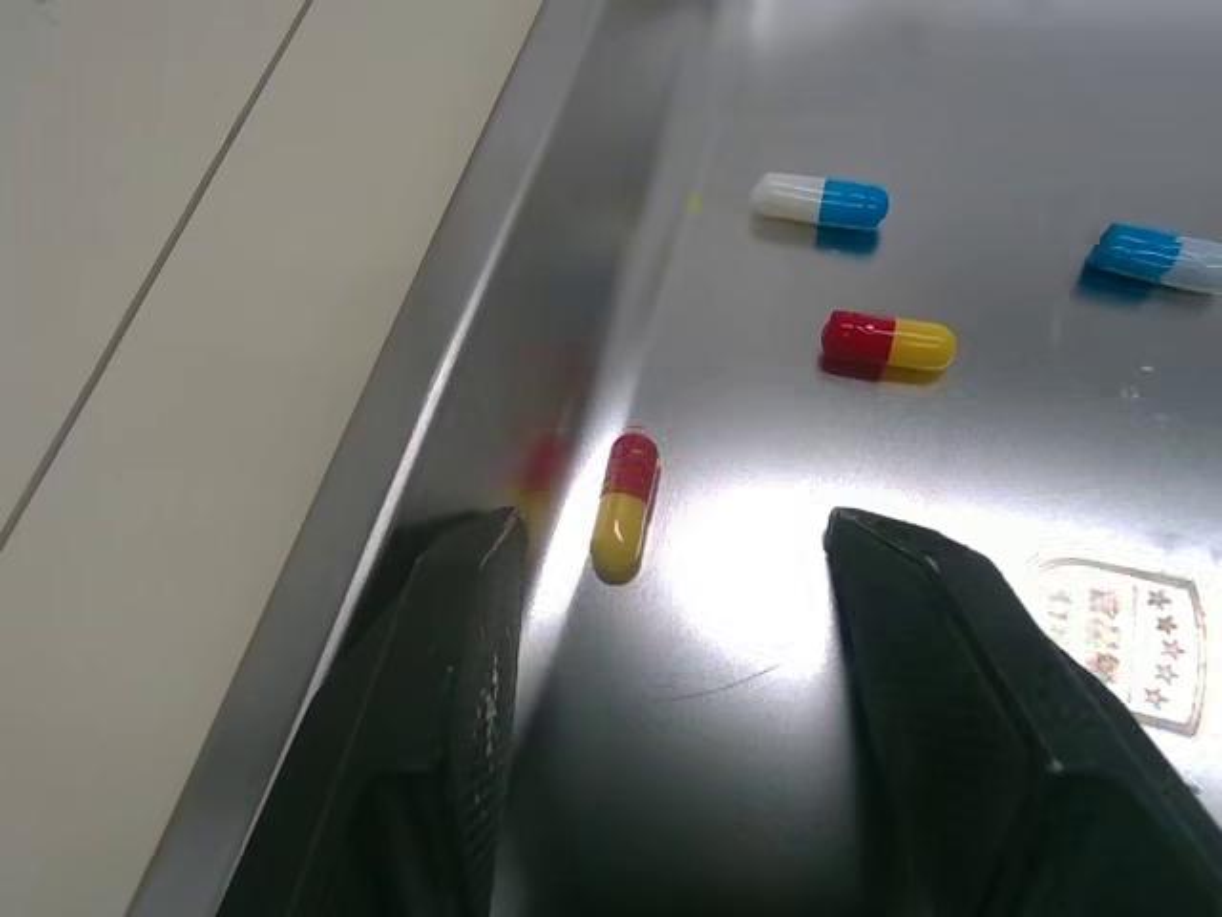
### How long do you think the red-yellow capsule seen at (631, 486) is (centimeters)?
2.3 centimeters.

